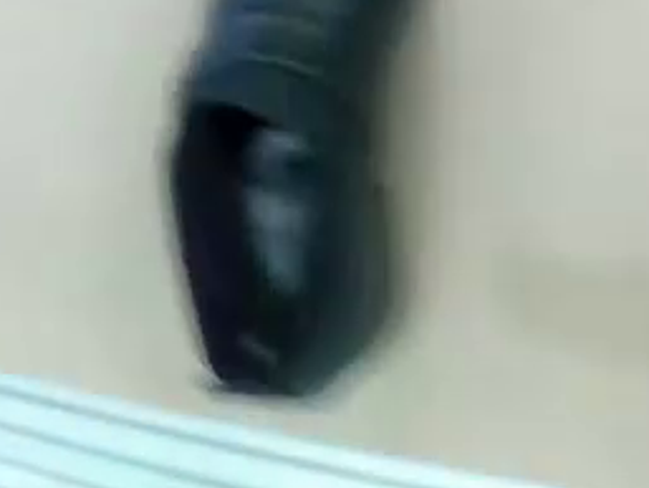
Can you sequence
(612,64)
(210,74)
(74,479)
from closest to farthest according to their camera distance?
(210,74) < (612,64) < (74,479)

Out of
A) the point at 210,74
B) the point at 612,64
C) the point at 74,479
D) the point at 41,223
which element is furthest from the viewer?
the point at 74,479

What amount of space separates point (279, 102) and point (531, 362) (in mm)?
156

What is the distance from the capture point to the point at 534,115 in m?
0.344

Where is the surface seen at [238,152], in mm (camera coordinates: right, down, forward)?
(-30, -32, 318)

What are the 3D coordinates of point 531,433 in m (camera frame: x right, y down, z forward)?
(0.086, 0.077, 0.367)

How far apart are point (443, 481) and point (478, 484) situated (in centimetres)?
2.3

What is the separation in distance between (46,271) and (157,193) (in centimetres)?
8.5

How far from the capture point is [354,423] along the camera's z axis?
40.1 centimetres

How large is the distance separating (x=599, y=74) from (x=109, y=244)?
0.242 metres

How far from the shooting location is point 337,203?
0.984 feet

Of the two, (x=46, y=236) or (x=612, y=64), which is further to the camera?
(x=46, y=236)

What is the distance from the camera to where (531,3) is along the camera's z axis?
0.336m

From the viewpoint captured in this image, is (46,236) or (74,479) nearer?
(46,236)

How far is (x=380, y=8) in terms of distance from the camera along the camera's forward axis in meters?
0.323

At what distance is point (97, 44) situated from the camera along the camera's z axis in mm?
419

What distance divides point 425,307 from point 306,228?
0.097 m

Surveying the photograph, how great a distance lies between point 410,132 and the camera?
365mm

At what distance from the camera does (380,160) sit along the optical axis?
1.223 ft

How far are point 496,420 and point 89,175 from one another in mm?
222

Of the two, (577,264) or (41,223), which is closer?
(577,264)

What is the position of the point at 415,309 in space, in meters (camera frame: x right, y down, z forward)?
(0.038, 0.027, 0.378)

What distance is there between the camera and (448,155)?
0.361 m
